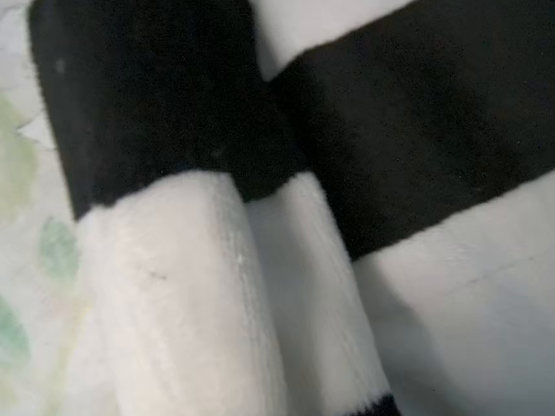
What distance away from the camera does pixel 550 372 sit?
0.115 meters

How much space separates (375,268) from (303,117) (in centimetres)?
4.8

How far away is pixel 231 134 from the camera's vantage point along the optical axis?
0.382ft

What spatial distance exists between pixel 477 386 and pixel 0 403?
155 mm

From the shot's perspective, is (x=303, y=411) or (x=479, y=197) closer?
(x=303, y=411)

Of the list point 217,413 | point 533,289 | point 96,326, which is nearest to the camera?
point 217,413

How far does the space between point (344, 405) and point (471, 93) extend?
90 millimetres

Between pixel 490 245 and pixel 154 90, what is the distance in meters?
0.099

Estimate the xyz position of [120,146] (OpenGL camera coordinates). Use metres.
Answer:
(-0.035, 0.013, -0.104)

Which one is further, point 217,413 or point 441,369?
point 441,369

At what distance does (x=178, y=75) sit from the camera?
0.110 meters

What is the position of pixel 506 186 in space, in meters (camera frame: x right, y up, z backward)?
(0.068, 0.006, -0.122)

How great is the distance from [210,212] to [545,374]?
0.332 ft

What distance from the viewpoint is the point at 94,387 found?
15.1 centimetres

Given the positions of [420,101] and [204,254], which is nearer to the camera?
[204,254]

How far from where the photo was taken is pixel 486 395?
0.388 ft

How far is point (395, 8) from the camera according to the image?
0.429ft

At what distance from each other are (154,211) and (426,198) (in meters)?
0.076

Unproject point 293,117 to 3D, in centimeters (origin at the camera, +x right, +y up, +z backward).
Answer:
(0.6, 2.6, -13.6)

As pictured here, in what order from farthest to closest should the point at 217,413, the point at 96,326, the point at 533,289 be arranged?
the point at 96,326
the point at 533,289
the point at 217,413

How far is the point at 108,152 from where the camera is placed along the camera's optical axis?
10.4 centimetres

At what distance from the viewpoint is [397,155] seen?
12.9cm

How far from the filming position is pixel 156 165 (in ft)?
0.332
